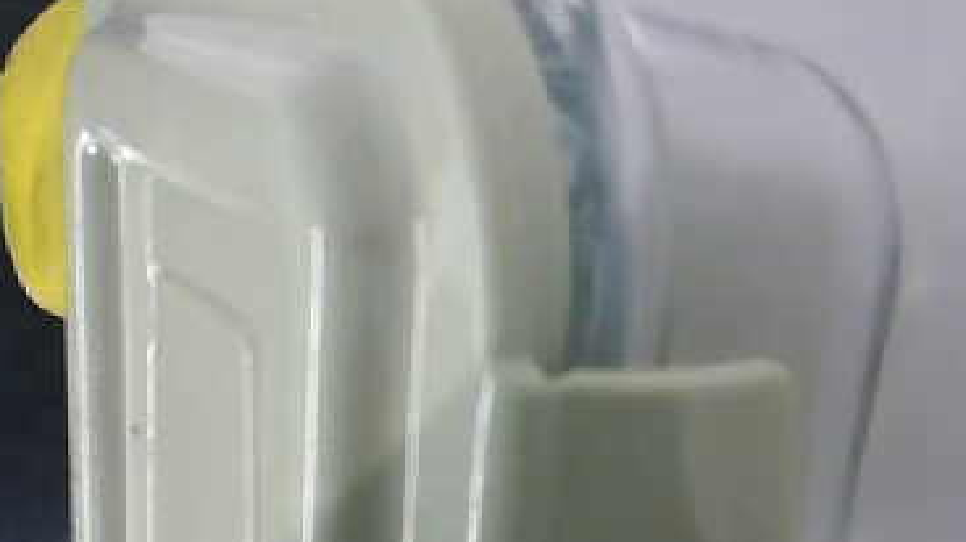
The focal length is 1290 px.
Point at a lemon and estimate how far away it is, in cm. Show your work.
Location: (38, 156)
Edges: (24, 291), (39, 13)
Size in the image = sqrt((39 - 24)^2 + (291 - 13)^2) = 278 px
Physical size: about 5.6 cm
Depth = focal length * physical size / size in the image = 1290 * 5.6 / 278 = 26.0 cm
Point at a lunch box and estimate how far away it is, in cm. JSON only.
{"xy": [422, 351], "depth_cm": 9.4}
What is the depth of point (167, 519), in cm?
14.4
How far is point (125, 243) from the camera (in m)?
0.145
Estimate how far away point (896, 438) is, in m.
0.134
